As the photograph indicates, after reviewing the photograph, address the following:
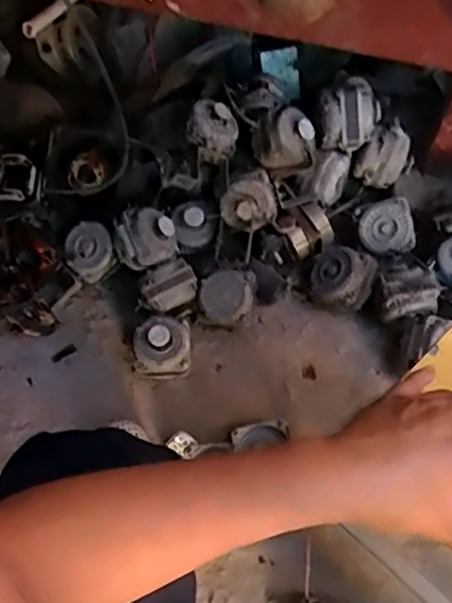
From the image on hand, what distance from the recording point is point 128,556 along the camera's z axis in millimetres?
351

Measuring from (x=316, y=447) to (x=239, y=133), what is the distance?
68.7 cm

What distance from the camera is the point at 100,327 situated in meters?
0.973

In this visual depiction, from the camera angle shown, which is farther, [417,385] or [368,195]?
[368,195]

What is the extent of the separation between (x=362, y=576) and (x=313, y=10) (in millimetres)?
689

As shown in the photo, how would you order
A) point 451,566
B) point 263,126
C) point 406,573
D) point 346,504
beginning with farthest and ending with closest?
point 263,126, point 451,566, point 406,573, point 346,504

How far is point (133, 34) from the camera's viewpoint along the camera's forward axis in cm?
106.6

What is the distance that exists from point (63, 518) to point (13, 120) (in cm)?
82.9

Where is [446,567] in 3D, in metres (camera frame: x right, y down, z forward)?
(0.297, 0.361, 0.847)

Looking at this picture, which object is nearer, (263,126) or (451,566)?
(451,566)

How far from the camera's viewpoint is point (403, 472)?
0.372 metres

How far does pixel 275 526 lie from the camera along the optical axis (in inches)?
14.23

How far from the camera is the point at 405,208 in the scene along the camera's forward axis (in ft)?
3.217

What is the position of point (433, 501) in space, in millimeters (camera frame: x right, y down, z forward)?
(124, 120, 378)

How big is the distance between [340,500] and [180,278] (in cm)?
59.6

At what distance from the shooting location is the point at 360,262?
0.931 meters

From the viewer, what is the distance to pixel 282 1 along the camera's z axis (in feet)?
1.472

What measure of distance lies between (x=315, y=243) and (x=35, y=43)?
1.782ft

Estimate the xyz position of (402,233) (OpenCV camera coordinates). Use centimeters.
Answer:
(26.1, -9.8, 97.6)

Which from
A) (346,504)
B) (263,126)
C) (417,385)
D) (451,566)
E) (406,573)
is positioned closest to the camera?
(346,504)

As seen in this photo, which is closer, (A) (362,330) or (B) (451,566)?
(B) (451,566)

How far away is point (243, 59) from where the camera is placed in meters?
1.049

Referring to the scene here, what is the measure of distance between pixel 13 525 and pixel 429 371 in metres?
0.302
